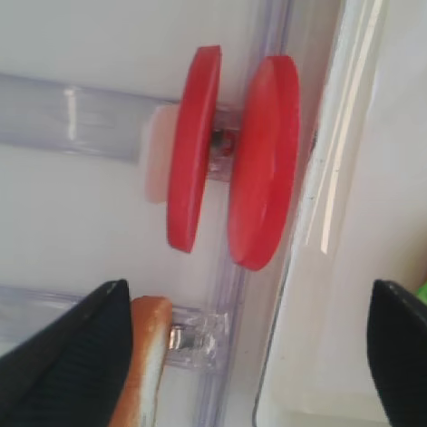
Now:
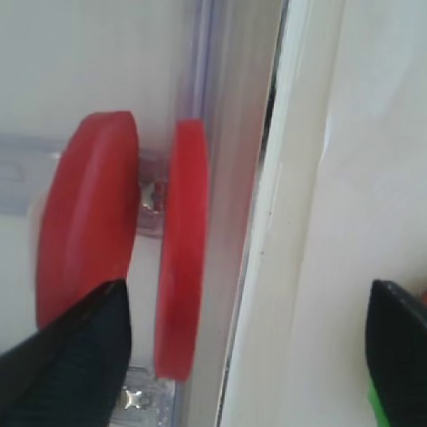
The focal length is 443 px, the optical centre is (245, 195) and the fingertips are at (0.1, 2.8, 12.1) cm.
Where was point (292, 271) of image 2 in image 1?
[337, 215]
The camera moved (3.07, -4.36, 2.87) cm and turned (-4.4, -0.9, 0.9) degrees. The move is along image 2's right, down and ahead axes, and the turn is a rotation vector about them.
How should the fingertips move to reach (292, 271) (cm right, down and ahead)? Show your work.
Same point in image 1: (337, 215)
Lens distortion: small
Corrected for the turn = (337, 215) rotated by (4.4, 0.9, -0.9) degrees = (344, 179)
Disparity in y = 179 − 271 = -92 px
Pixels from centre = 179 − 195 = -16 px
Depth = (focal length × move down − pixels from centre × move ahead) / disparity = (443 × (-4.36) − (-16) × 2.87) / (-92) = (-1931.48 − (-45.92)) / (-92) = -1885.56 / (-92) = 20.5 cm
Right of the camera = (x − centre x) × depth / focal length = (292 − 245) × 20.5 / 443 = 2.2 cm
Down from the camera = (y − centre y) × depth / focal length = (271 − 195) × 20.5 / 443 = 3.5 cm
Offset = (right, down, depth) − fingertips = (2.2, 3.5, 20.5) − (0.1, 2.8, 12.1) = (2.1, 0.7, 8.4) cm
If I closed now, would that point be between the fingertips? no
